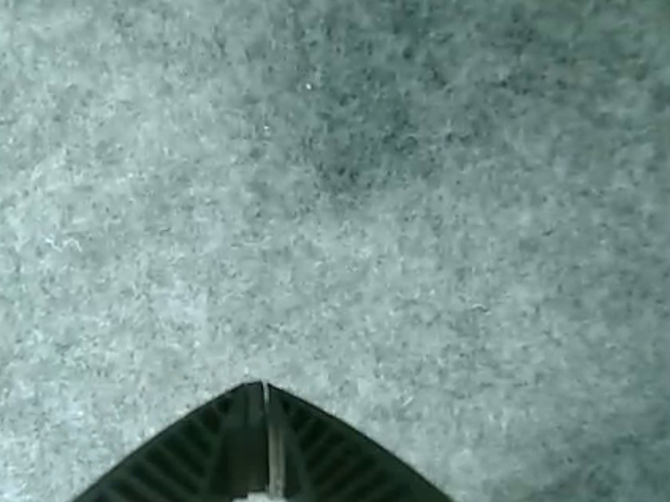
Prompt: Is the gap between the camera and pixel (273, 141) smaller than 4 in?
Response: no

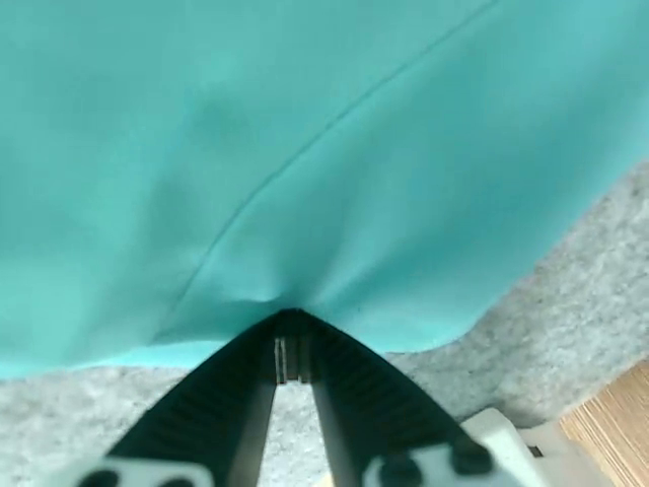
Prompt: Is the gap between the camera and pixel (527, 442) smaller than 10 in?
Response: yes

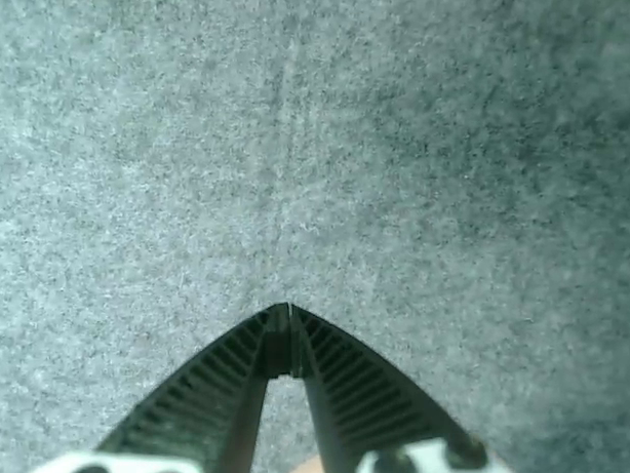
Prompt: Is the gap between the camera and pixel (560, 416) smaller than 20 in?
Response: yes

